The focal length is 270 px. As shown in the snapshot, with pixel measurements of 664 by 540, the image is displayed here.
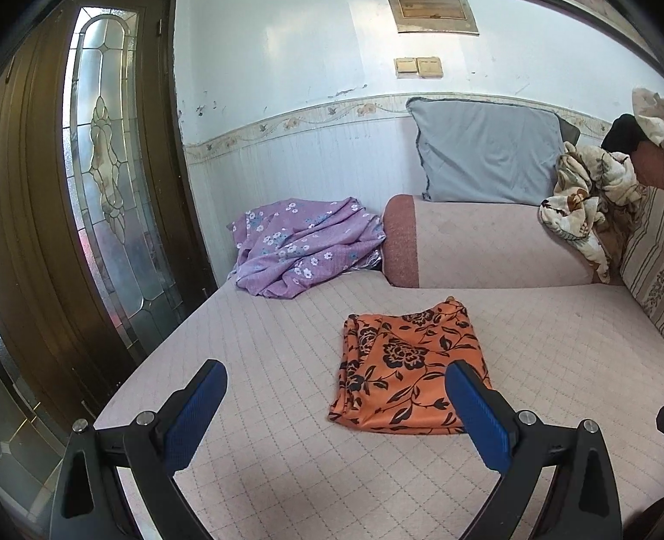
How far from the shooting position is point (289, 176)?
1.028 metres

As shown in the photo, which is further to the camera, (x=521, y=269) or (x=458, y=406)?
(x=521, y=269)

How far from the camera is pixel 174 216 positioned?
39.21 inches

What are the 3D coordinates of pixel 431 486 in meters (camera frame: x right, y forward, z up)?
(0.120, 0.221, -0.257)

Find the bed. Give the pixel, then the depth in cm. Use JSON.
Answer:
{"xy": [270, 464], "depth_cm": 27.9}

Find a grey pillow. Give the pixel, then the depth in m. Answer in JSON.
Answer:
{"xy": [486, 154], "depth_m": 0.695}

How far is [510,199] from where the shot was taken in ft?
2.302

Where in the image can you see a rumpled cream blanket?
(590, 197)

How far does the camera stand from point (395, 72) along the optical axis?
757 mm

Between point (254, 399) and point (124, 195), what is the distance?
89.3 cm

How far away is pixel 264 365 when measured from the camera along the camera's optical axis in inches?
18.94

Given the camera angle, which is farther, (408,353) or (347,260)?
(347,260)

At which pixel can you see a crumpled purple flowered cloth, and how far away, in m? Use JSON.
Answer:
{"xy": [307, 246], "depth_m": 0.747}

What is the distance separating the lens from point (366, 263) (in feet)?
2.623

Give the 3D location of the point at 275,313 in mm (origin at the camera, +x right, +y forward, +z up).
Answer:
(-144, 658, -109)

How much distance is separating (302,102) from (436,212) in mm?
662

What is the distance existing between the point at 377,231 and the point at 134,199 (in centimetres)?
91.5

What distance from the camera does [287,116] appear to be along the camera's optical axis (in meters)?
0.926

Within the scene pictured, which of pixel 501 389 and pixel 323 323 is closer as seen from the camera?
pixel 501 389

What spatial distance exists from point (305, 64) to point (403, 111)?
43.4 centimetres

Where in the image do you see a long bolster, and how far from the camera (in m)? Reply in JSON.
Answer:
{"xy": [486, 244], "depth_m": 0.652}

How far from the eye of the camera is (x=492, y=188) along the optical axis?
2.343ft
